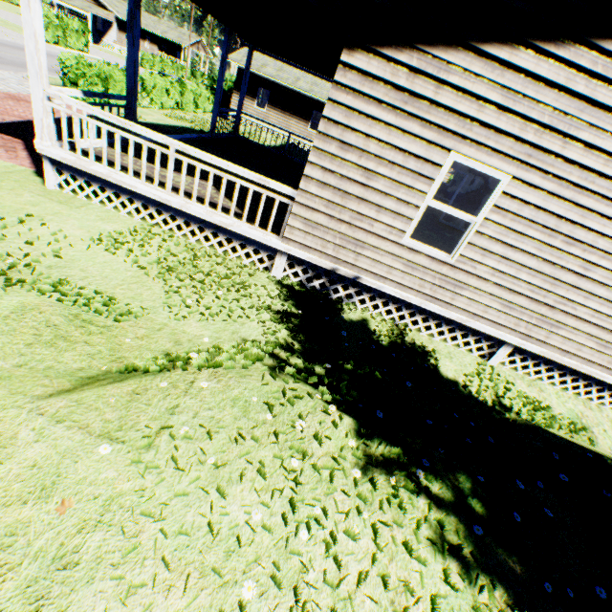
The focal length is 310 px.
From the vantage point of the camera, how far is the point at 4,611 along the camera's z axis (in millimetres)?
1562

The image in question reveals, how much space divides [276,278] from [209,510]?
470 centimetres

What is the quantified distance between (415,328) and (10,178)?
29.4ft

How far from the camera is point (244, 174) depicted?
5539mm

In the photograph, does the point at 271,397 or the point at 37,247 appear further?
the point at 37,247

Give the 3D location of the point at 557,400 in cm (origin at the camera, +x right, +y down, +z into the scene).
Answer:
(522, 195, 634)

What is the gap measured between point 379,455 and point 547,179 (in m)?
4.91

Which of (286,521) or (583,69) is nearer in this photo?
(286,521)

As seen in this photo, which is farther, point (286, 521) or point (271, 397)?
point (271, 397)

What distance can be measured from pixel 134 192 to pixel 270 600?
262 inches

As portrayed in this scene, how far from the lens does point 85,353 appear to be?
337 centimetres

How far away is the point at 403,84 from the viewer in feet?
14.7

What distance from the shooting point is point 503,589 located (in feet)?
7.88

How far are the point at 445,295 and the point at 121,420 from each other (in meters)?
5.60

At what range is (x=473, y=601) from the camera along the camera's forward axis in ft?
7.26

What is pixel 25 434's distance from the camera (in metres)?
2.22

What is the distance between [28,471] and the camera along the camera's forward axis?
81.0 inches

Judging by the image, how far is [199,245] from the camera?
6453 millimetres

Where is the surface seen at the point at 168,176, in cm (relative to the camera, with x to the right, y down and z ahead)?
(-260, -246, 580)

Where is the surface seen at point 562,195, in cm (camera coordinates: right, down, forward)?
(405, -174, 482)

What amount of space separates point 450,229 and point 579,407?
31.0 ft

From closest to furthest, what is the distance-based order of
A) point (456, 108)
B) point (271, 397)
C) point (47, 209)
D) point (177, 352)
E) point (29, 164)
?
point (271, 397) → point (177, 352) → point (456, 108) → point (47, 209) → point (29, 164)

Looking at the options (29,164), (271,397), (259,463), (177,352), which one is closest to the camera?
(259,463)
